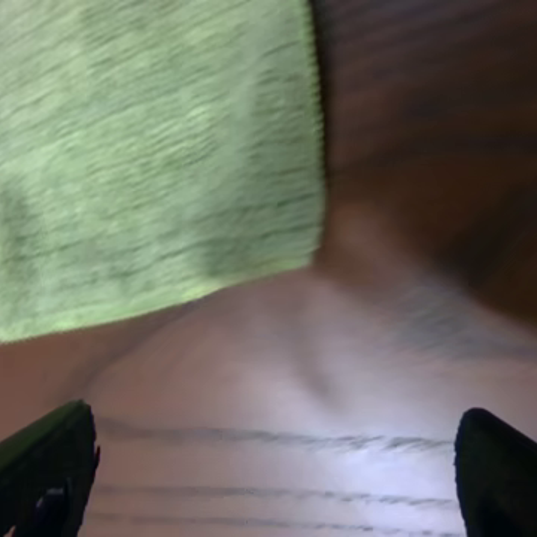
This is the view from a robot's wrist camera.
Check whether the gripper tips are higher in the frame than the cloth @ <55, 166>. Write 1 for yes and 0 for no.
0
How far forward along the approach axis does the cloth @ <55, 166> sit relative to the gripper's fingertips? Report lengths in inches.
3.5
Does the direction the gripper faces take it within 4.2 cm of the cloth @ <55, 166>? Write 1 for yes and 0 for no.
0
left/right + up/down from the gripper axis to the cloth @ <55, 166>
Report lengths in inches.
left 2.9, up 1.3
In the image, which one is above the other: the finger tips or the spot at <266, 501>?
the finger tips
